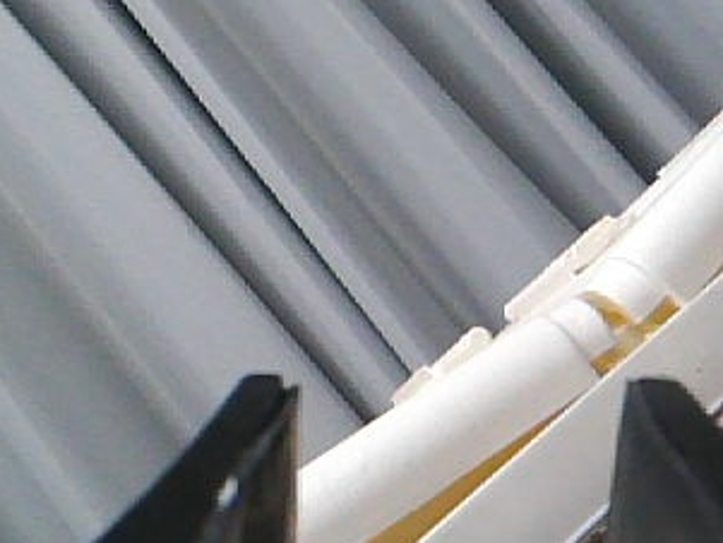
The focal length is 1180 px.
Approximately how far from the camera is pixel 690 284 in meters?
0.349

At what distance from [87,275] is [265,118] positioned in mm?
172

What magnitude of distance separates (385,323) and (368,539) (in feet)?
1.785

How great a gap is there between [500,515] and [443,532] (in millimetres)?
16

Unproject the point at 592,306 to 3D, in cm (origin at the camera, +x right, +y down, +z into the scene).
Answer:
(6.9, 1.1, 35.6)

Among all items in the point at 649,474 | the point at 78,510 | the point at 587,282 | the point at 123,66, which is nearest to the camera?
the point at 649,474

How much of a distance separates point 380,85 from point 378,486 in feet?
1.976

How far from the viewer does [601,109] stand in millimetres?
965

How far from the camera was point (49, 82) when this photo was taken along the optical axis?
0.895 meters

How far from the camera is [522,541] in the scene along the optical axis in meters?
0.329

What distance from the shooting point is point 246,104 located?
0.907 metres

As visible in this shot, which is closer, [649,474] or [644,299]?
[649,474]

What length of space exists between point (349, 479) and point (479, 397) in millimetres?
42

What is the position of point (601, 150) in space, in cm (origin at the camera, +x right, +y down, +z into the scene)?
(19.2, -9.6, 93.0)

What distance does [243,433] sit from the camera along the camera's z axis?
0.322 feet

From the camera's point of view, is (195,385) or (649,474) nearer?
(649,474)

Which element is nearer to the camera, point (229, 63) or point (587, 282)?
point (587, 282)

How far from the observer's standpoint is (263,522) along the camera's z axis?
99 mm

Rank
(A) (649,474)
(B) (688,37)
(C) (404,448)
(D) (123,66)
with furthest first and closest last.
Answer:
1. (B) (688,37)
2. (D) (123,66)
3. (C) (404,448)
4. (A) (649,474)

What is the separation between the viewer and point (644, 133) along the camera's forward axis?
955mm

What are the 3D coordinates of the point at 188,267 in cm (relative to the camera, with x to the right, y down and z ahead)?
(-12.4, -0.4, 87.4)

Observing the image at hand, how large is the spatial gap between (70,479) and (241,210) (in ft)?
0.707

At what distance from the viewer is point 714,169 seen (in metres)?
0.362
